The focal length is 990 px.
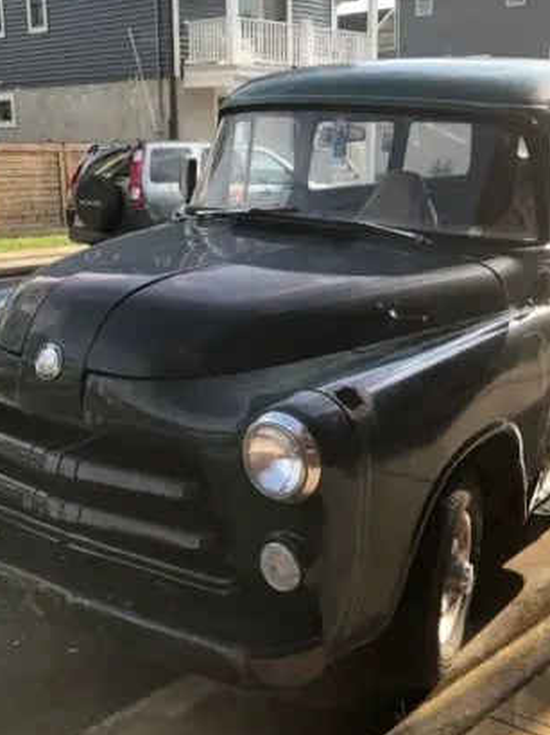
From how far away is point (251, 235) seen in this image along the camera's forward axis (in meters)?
3.84

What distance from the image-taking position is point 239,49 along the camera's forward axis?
2069cm

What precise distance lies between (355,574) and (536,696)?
1.03 meters

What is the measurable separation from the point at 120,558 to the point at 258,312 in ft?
2.66

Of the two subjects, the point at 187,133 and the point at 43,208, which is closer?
the point at 43,208

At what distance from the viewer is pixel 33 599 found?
2.94 metres

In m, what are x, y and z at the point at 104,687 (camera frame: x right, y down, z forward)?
(-0.60, 1.13, 3.52)

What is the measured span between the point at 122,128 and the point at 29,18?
178 inches

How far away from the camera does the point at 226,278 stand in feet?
10.4

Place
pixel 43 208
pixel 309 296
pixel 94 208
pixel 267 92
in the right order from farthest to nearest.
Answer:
pixel 43 208 → pixel 94 208 → pixel 267 92 → pixel 309 296

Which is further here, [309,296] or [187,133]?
[187,133]

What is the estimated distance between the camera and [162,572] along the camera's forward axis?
275 cm

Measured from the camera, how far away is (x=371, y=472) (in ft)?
8.40

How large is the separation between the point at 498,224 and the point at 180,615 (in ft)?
6.38

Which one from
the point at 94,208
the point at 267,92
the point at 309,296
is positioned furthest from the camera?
the point at 94,208

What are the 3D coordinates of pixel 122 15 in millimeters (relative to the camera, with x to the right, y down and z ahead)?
(-3433, -7960, 22670)

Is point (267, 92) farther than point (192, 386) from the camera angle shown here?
Yes

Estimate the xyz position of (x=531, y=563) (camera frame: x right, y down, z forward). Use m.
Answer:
(1.10, 0.84, 4.17)

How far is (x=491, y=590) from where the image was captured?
3957mm

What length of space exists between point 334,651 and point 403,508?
43cm

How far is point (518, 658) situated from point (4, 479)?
71.7 inches

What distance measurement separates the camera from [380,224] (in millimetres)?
3737

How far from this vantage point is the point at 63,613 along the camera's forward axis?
9.39ft
